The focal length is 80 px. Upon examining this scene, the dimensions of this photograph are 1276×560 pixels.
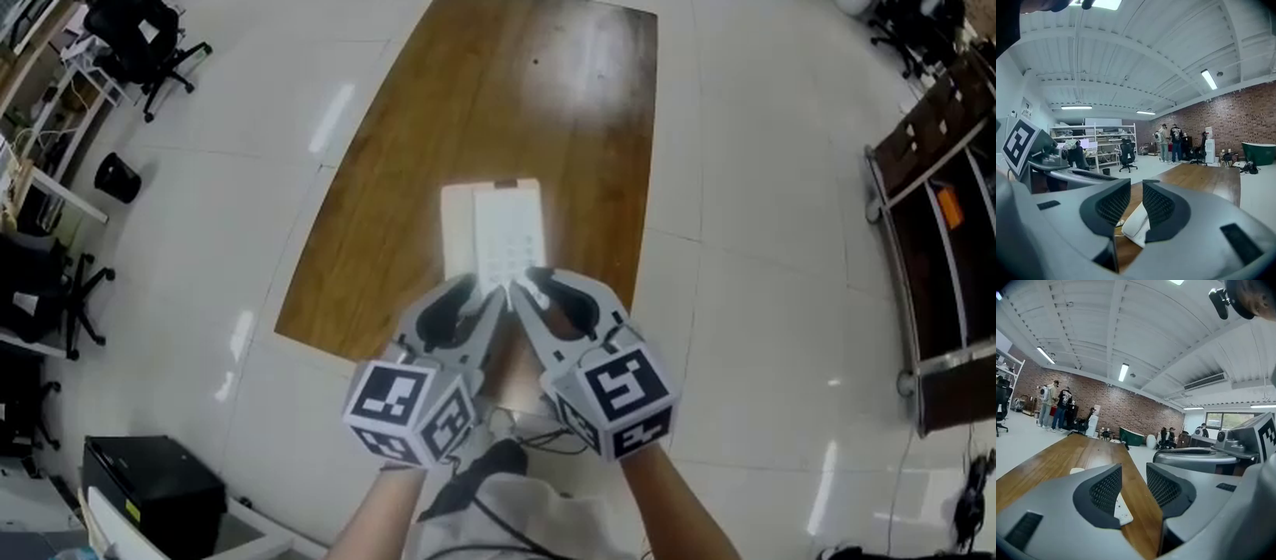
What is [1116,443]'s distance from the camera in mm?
949

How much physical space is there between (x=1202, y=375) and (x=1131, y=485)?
3.12 metres

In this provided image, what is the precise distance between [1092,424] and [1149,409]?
111.28 inches

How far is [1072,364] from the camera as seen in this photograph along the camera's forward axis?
9.565 ft

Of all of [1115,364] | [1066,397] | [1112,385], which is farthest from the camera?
[1112,385]

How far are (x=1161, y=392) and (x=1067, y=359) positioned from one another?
4.62 metres

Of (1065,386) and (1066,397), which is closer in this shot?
(1066,397)

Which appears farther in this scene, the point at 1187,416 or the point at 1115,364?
the point at 1187,416

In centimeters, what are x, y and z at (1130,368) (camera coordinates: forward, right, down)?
(281.1, -21.5, -190.7)

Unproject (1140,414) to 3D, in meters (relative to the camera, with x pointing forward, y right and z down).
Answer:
(4.123, 0.234, -0.290)

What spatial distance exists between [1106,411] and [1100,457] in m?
3.33

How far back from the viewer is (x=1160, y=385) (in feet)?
10.99

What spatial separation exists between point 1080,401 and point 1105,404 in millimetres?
1162

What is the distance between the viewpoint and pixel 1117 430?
3805 mm

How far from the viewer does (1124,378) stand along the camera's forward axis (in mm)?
3555

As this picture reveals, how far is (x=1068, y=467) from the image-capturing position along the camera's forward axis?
31.8cm

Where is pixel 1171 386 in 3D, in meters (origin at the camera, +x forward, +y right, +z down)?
(3.189, 1.489, -1.401)

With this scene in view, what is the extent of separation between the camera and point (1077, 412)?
3228mm

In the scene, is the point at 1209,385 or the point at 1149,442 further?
the point at 1149,442

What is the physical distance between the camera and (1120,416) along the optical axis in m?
3.83

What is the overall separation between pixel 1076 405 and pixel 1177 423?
5.49 meters

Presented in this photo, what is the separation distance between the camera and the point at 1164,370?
2.21 meters

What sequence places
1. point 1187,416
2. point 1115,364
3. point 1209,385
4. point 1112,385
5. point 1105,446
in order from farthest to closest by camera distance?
point 1187,416
point 1112,385
point 1115,364
point 1209,385
point 1105,446
